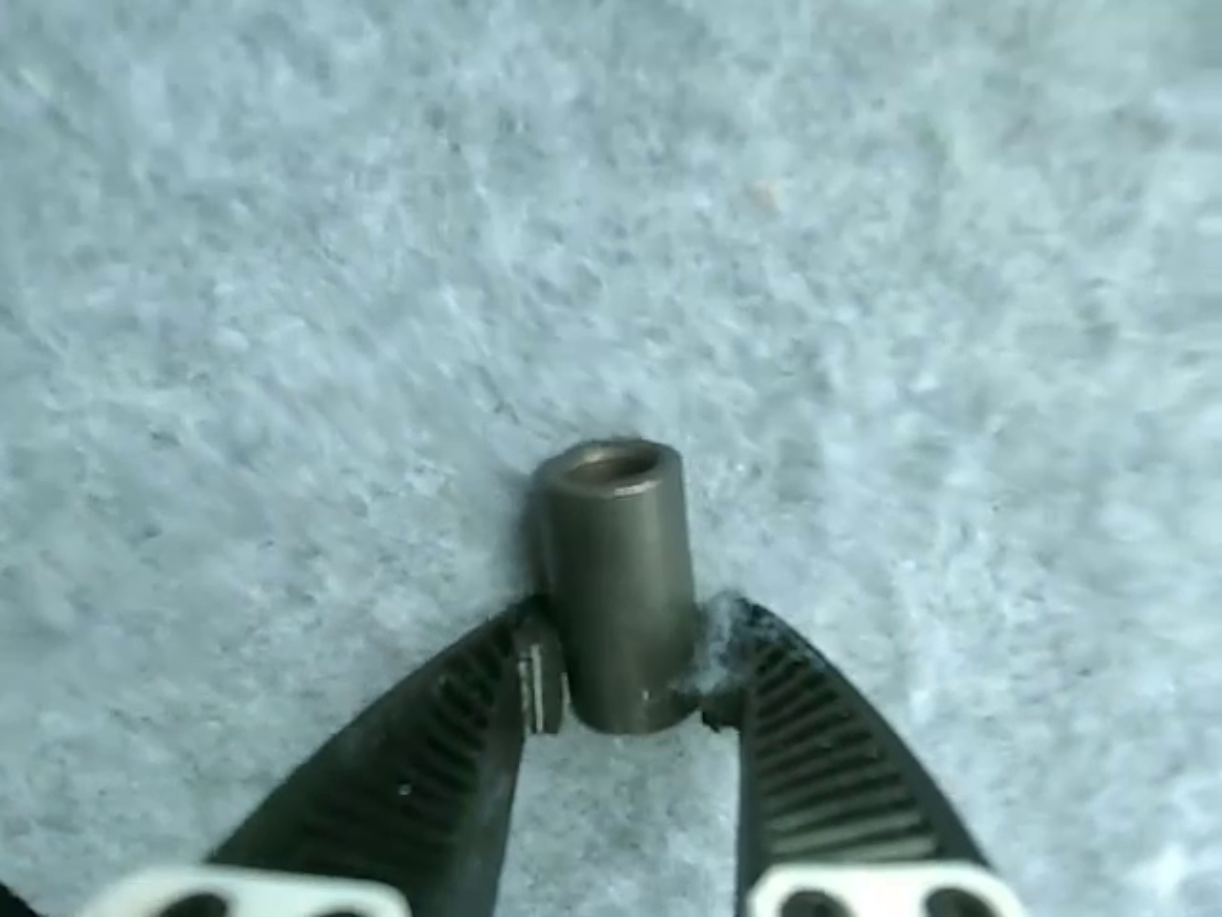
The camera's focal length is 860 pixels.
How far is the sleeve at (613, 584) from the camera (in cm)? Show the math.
Physical size ~ 3.8 cm
Edges: (598, 439), (630, 732)
Apparent size = sqrt((630 - 598)**2 + (732 - 439)**2) = 295 px
Distance from the camera = focal length * physical size / apparent size = 860 * 3.8 / 295 = 11.1 cm
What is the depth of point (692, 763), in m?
0.129
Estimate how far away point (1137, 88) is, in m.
0.095
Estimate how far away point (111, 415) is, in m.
0.108
